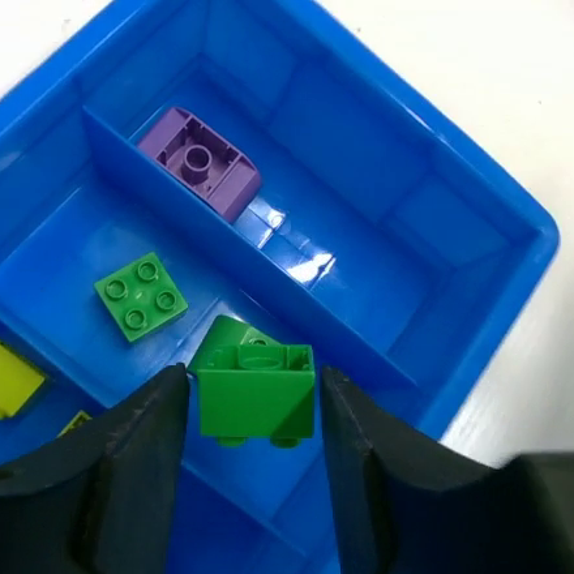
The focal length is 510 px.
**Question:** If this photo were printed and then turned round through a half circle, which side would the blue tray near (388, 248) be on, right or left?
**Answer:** Left.

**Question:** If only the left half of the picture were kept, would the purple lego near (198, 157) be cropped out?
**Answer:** No.

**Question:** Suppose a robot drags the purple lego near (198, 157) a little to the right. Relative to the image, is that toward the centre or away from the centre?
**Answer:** Toward the centre.

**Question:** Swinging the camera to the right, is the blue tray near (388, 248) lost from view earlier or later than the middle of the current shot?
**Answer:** Later.

